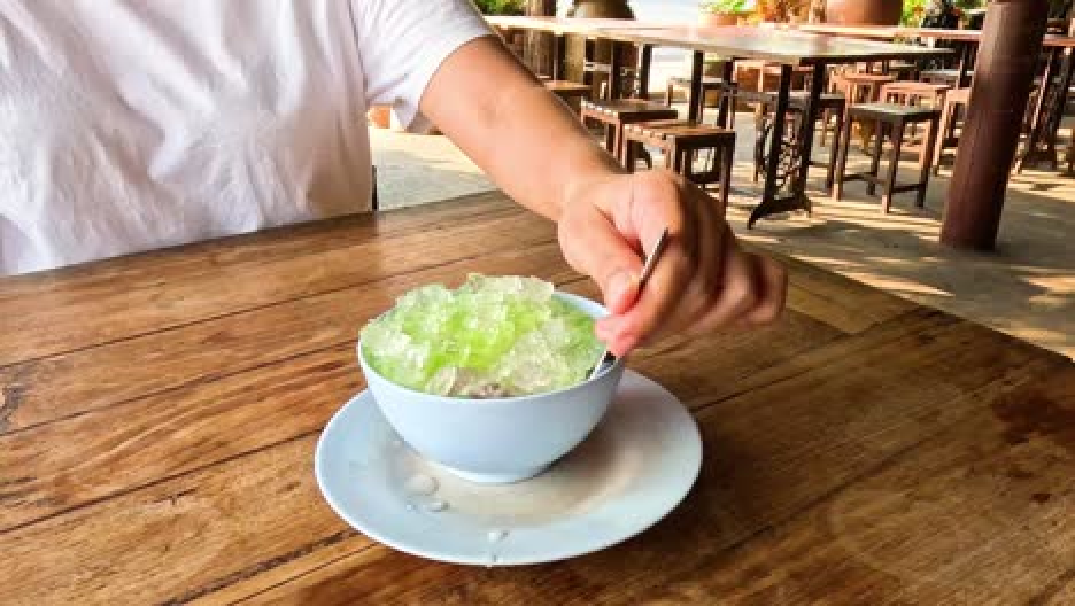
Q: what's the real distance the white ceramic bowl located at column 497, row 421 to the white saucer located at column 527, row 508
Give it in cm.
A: 4.9 cm
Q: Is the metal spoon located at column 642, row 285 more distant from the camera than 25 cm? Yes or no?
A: yes
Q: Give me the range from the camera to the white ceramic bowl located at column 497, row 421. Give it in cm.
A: 51.3 cm
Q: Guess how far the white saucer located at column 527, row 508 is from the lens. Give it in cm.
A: 53.5 cm
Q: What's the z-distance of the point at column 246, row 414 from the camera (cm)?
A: 63.0 cm
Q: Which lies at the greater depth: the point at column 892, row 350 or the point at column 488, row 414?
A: the point at column 892, row 350
